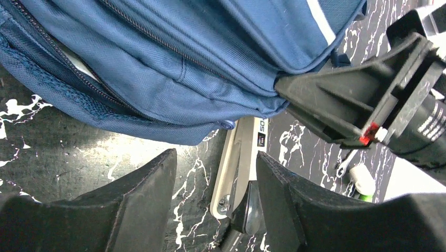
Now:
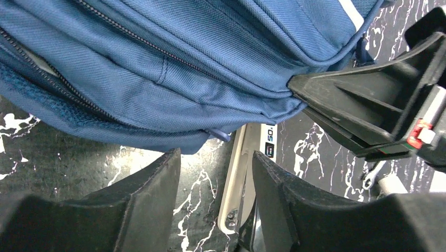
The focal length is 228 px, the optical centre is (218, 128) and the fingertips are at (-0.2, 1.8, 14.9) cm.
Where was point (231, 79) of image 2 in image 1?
[237, 79]
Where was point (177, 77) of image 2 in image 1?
[194, 77]
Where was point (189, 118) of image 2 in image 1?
[203, 112]
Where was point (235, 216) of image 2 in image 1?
[227, 201]
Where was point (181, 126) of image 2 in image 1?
[197, 119]
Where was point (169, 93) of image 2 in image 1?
[185, 89]
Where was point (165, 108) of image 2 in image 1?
[183, 103]
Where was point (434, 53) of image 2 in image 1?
[408, 54]
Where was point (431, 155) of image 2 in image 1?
[396, 144]
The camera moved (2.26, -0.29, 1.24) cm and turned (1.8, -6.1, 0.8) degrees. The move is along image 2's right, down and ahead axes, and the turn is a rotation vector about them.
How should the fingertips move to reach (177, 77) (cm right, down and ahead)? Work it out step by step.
Match in image 1: (194, 77)
Lens distortion: small
Corrected for the turn = (194, 77) rotated by (-1.8, 6.1, -0.8) degrees = (218, 85)
Shift in x = 218 - 177 = 41 px
Pixels from centre = 218 - 218 = 0 px
Depth = (focal length * move right - pixels from centre * move ahead) / shift = (228 * 2.26 - 0 * 1.24) / 41 = (515.28 - 0) / 41 = 515.28 / 41 = 12.6 cm
Right of the camera = (x - centre x) * depth / focal length = (177 - 218) * 12.6 / 228 = -2.3 cm
Down from the camera = (y - centre y) * depth / focal length = (77 - 128) * 12.6 / 228 = -2.8 cm
Offset = (right, down, depth) - fingertips = (-2.3, -2.8, 12.6) - (-0.2, 1.8, 14.9) = (-2.1, -4.6, -2.3) cm
If I closed now, would that point be between the fingertips? no
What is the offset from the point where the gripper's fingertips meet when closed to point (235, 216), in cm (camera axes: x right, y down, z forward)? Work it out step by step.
Match in image 1: (227, 201)
Lens distortion: small
Corrected for the turn = (227, 201) rotated by (-1.8, 6.1, -0.8) degrees = (253, 209)
Shift in x = 253 - 235 = 18 px
Pixels from centre = 253 - 218 = 35 px
Depth = (focal length * move right - pixels from centre * move ahead) / shift = (228 * 2.26 - 35 * 1.24) / 18 = (515.28 - 43.4) / 18 = 471.88 / 18 = 26.2 cm
Right of the camera = (x - centre x) * depth / focal length = (235 - 218) * 26.2 / 228 = 2.0 cm
Down from the camera = (y - centre y) * depth / focal length = (216 - 128) * 26.2 / 228 = 10.1 cm
Offset = (right, down, depth) - fingertips = (2.0, 10.1, 26.2) - (-0.2, 1.8, 14.9) = (2.2, 8.3, 11.3) cm
If I closed now, would that point be between the fingertips? no
